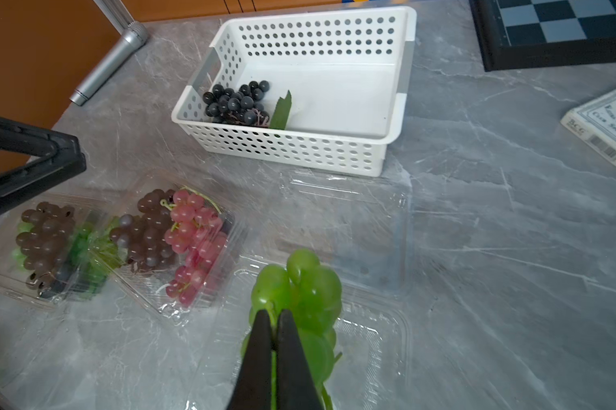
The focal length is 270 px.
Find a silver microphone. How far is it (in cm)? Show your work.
Pixel: (135, 36)
Opposite edges: (76, 104), (143, 26)
Apparent size = sqrt((143 - 76)**2 + (104 - 26)**2) = 103 px
Actual size ~ 23.0 cm
Distance from the camera = focal length * actual size / apparent size = 270 * 23.0 / 103 = 60.3 cm
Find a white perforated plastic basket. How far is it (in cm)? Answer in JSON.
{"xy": [337, 56], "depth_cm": 44.9}
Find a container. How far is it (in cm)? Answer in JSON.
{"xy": [367, 230], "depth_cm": 32.0}
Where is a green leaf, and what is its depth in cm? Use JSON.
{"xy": [281, 113], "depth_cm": 36.1}
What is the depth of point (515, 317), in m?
0.247
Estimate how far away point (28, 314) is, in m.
0.396
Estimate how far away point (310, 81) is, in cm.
45.9
